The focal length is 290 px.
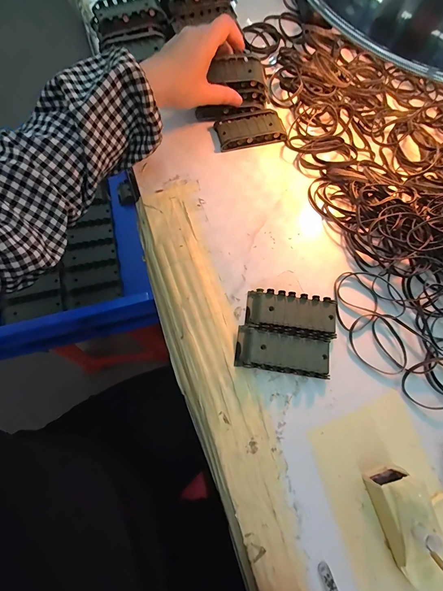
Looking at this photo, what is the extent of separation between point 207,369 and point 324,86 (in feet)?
1.385

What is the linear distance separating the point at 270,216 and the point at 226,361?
0.626 ft

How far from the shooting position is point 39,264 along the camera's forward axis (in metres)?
0.264

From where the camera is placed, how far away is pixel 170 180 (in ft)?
1.219

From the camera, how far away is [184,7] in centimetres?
39.4

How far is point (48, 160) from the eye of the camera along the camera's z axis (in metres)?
0.276

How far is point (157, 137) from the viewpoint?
320 millimetres

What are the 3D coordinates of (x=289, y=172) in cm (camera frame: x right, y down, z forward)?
(9.2, -16.5, 38.4)

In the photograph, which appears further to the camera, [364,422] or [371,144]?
[371,144]

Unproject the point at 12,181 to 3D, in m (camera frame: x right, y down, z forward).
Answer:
(-0.192, -0.105, 0.263)

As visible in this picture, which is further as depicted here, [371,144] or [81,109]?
[371,144]

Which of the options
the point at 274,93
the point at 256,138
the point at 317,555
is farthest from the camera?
the point at 274,93

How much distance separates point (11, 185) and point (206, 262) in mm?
200

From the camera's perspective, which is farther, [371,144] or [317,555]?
[371,144]

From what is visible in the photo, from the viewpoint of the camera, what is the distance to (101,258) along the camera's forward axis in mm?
506

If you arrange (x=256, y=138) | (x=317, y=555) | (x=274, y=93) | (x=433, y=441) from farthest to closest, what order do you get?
(x=274, y=93), (x=256, y=138), (x=433, y=441), (x=317, y=555)

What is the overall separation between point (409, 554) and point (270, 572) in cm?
11.4

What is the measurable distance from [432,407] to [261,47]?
55.0 cm

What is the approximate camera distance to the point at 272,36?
454 millimetres

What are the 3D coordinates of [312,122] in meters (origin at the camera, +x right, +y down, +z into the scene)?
(0.127, -0.240, 0.396)

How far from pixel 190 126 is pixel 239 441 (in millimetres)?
406

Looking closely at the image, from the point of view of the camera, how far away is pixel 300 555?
0.251 m

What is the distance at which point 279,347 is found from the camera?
0.291m
